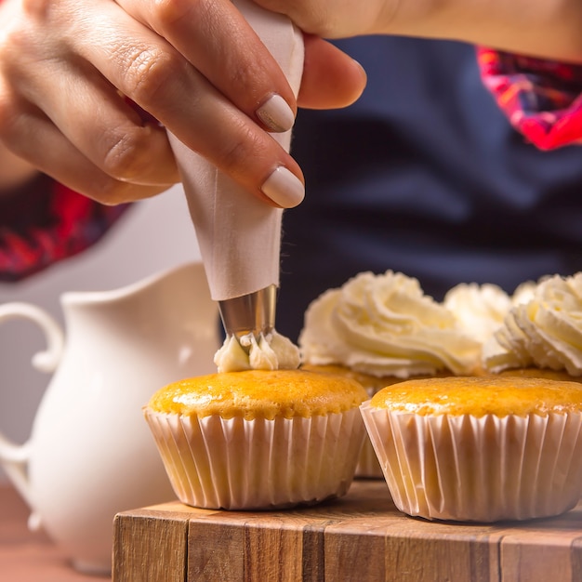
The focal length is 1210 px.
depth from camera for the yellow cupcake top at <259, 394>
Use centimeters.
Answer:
35.5 cm.
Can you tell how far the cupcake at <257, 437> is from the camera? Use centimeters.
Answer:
35.7 cm.
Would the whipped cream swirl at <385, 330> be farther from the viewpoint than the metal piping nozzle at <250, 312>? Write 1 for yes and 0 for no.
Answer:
1
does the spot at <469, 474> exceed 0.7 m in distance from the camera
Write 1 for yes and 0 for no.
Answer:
0
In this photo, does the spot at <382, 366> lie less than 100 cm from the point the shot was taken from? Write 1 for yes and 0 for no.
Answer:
1
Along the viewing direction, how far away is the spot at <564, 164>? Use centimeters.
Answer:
56.1 cm.
